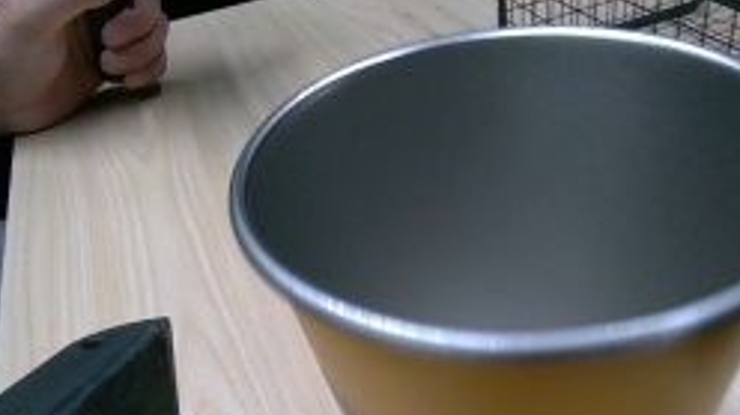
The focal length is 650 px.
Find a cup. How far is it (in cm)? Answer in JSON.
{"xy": [535, 201], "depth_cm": 14.5}
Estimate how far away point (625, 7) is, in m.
0.42
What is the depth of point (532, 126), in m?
0.14
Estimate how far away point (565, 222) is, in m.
0.14
